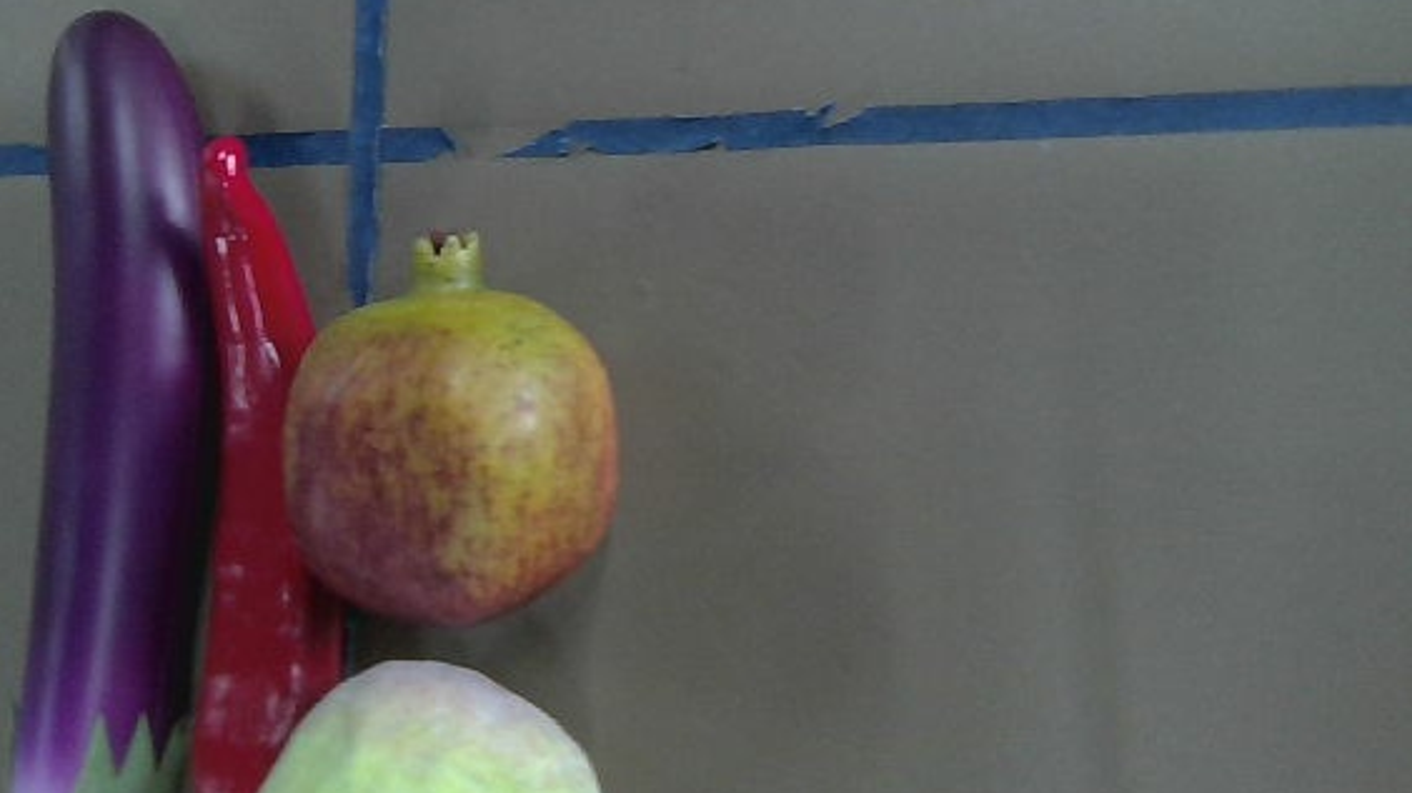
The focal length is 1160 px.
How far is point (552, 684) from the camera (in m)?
0.300
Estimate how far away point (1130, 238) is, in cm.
28.7
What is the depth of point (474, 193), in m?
0.324
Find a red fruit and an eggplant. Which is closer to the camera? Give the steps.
Red fruit: pixel (451, 409), depth ≈ 24.4 cm
Eggplant: pixel (128, 471), depth ≈ 29.2 cm
Depths: 24.4 < 29.2
Closer to the camera: red fruit
